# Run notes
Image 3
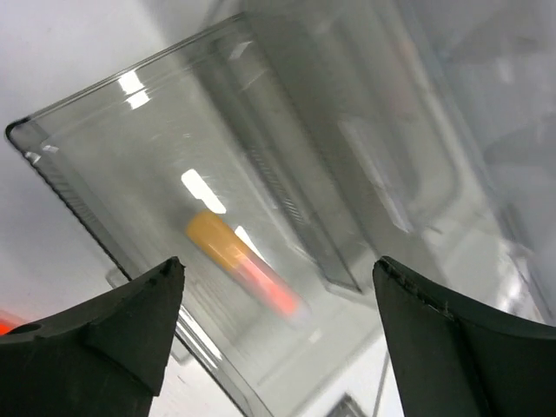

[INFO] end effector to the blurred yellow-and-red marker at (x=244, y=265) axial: 5.4 centimeters
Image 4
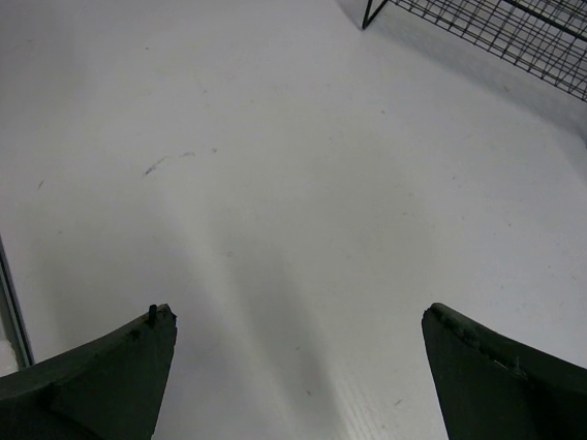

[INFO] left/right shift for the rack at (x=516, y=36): Right 23.1 centimeters
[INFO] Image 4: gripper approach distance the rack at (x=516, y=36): 35.2 centimeters
